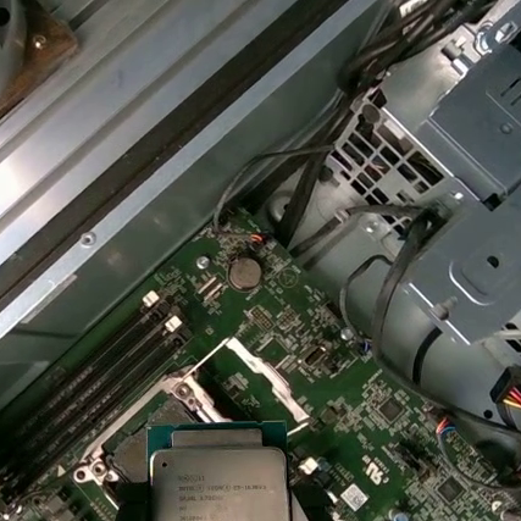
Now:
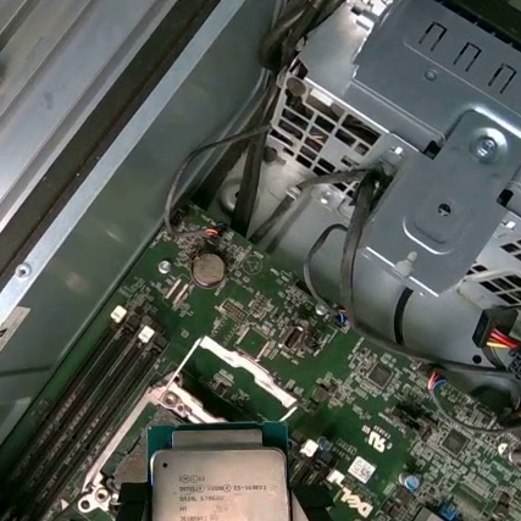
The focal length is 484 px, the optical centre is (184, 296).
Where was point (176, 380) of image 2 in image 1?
[193, 373]
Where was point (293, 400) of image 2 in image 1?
[305, 416]
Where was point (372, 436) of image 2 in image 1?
[371, 467]
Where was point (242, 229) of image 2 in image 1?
[284, 241]
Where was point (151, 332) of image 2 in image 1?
[179, 322]
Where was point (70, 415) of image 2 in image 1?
[83, 386]
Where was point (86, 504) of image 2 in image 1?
[81, 475]
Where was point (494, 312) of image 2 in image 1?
[517, 372]
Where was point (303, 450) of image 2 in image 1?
[302, 467]
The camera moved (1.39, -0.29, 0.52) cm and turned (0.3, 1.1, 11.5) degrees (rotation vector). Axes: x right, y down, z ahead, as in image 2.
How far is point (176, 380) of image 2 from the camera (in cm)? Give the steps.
Same point in image 1: (193, 373)
Lens distortion: small
Without the rotation = (193, 373) rotated by (-0.3, -1.1, -11.5) degrees = (199, 373)
Disparity in x = 199 − 176 = 23 px
Pixels from centre = 199 − 184 = 15 px
Depth = (focal length × move right − pixels from centre × move ahead) / disparity = (484 × 1.39 − 15 × 0.52) / 23 = (672.76 − 7.8) / 23 = 664.96 / 23 = 28.9 cm
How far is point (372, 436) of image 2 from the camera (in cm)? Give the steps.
Same point in image 1: (371, 467)
Lens distortion: small
Without the rotation = (371, 467) rotated by (-0.3, -1.1, -11.5) degrees = (391, 429)
Disparity in x = 391 − 372 = 19 px
Pixels from centre = 391 − 184 = 207 px
Depth = (focal length × move right − pixels from centre × move ahead) / disparity = (484 × 1.39 − 207 × 0.52) / 19 = (672.76 − 107.64) / 19 = 565.12 / 19 = 29.7 cm
